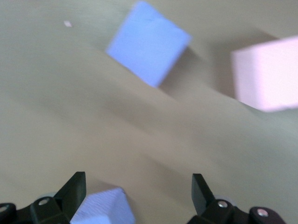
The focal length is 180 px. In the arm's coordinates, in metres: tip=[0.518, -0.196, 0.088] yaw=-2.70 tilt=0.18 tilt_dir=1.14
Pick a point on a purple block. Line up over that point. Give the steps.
Purple block: pixel (100, 207)
Where the gripper would land: (152, 144)
Offset right in the picture ≈ -0.068 m
Offset up in the picture ≈ -0.078 m
Picture right, in the arm's axes = (cos(yaw), sin(yaw)) = (cos(-2.70), sin(-2.70)) = (-0.904, -0.427)
Picture up, in the arm's axes = (-sin(yaw), cos(yaw)) = (0.427, -0.904)
Move = offset right × picture right + offset up × picture up = -0.068 × (-0.904, -0.427) + (-0.078) × (0.427, -0.904) = (0.028, 0.100) m
New position = tip + move = (0.518, -0.196) + (0.028, 0.100) = (0.546, -0.096) m
Distance to move = √(0.028² + 0.100²) = 0.104 m
Lined up before moving (within 0.02 m)? 0.104 ≥ 0.02, so no
